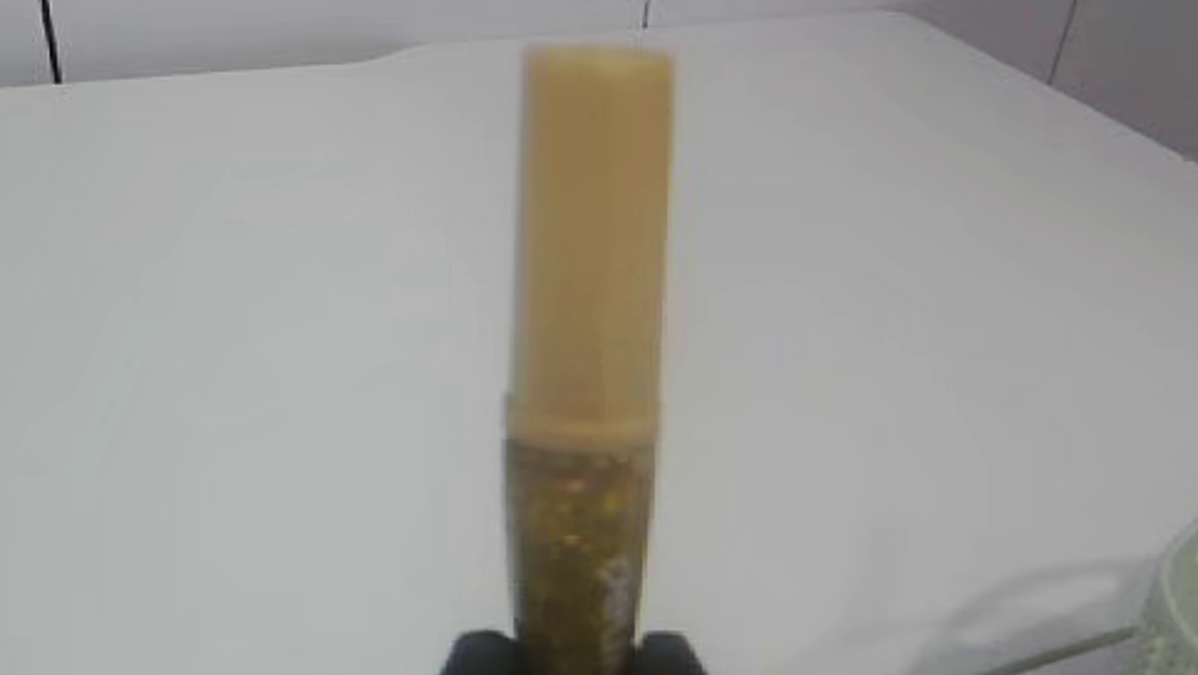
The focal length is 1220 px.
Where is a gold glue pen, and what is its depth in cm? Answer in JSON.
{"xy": [594, 142], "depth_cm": 9.7}
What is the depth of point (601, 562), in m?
0.11
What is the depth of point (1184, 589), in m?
0.30
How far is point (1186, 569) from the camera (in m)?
0.30
